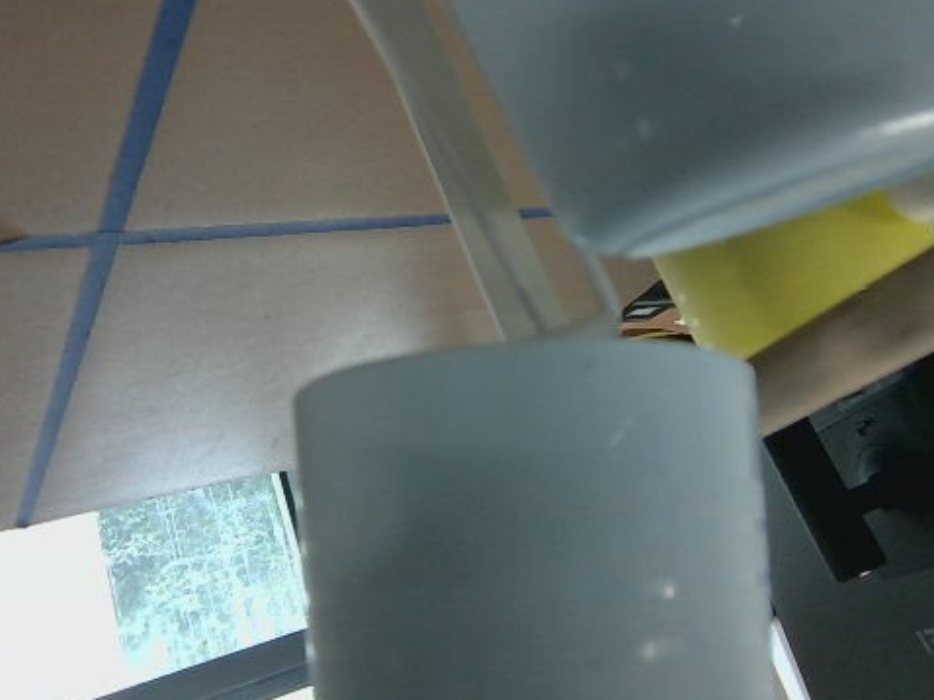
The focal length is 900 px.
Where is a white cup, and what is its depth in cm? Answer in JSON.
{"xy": [530, 519], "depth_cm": 9.0}
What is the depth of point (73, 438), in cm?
53.6
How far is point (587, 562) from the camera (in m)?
0.09
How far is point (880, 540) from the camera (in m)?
0.70
